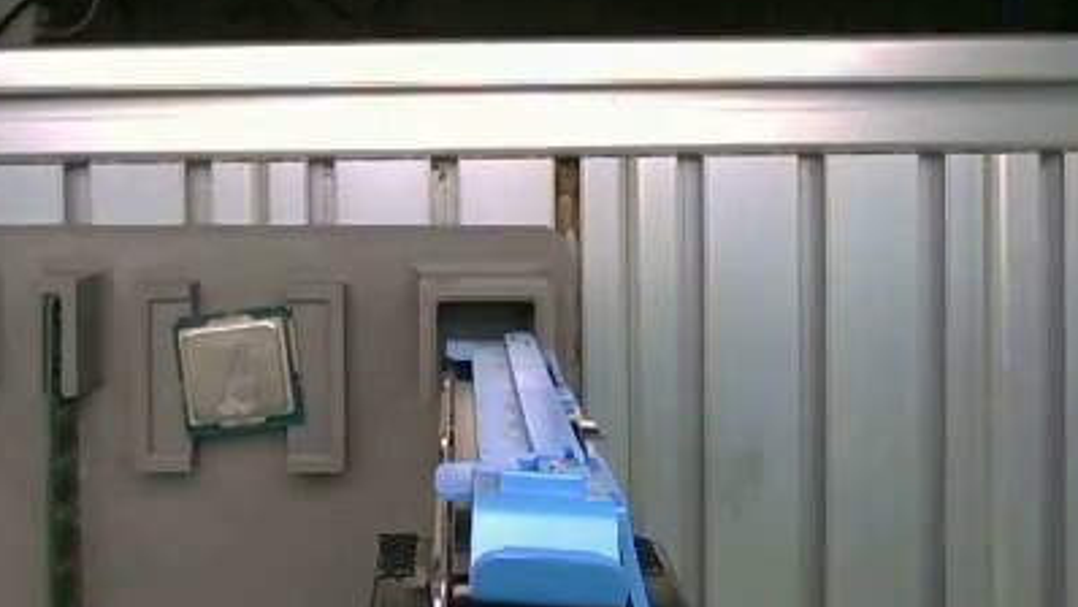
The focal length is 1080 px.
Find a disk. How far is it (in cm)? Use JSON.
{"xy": [526, 426], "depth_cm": 17.7}
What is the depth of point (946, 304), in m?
0.352
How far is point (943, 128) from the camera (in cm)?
35.1
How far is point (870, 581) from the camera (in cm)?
35.2
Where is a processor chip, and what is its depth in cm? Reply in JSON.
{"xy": [242, 372], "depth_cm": 32.8}
